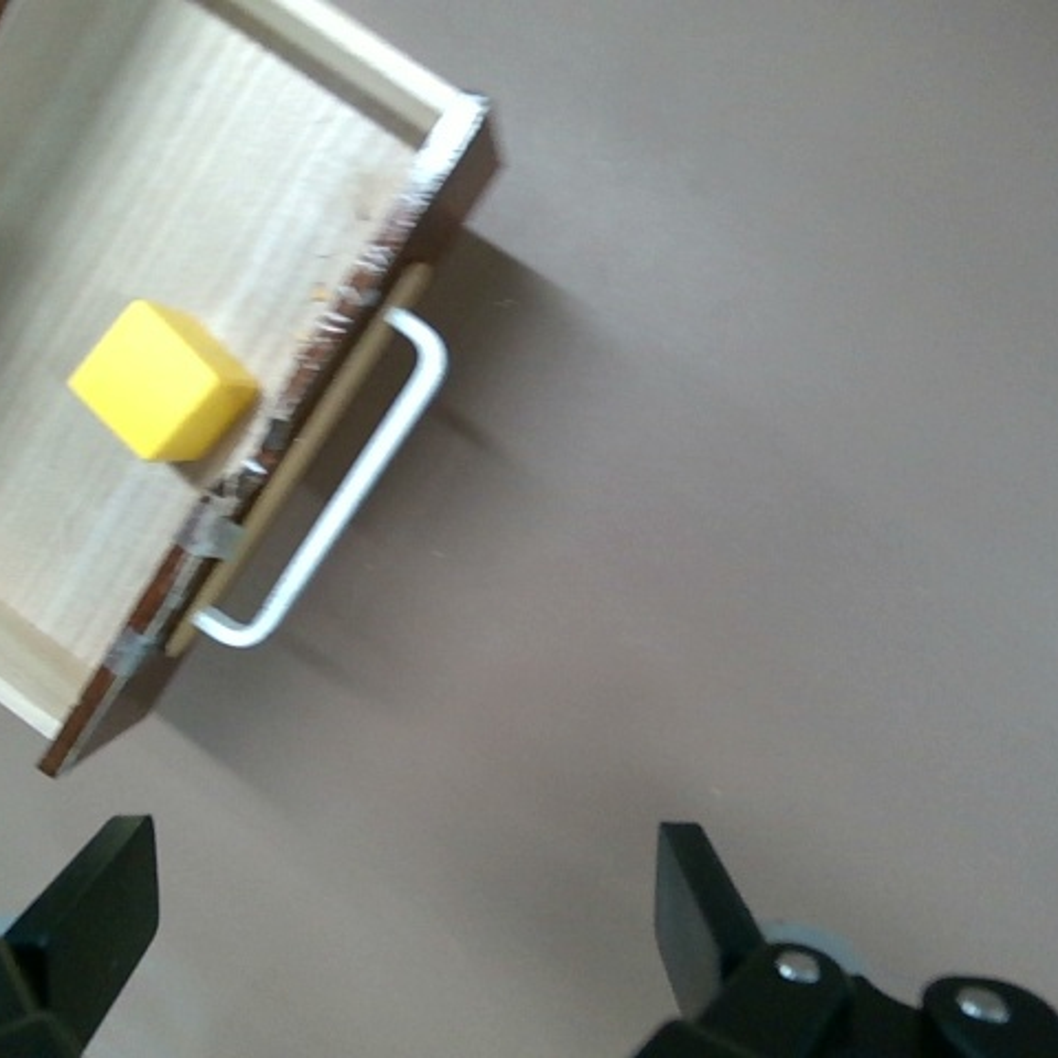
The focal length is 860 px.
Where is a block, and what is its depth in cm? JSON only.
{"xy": [162, 384], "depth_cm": 35.2}
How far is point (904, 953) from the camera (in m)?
0.470
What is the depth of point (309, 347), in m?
0.322
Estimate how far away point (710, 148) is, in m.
0.456
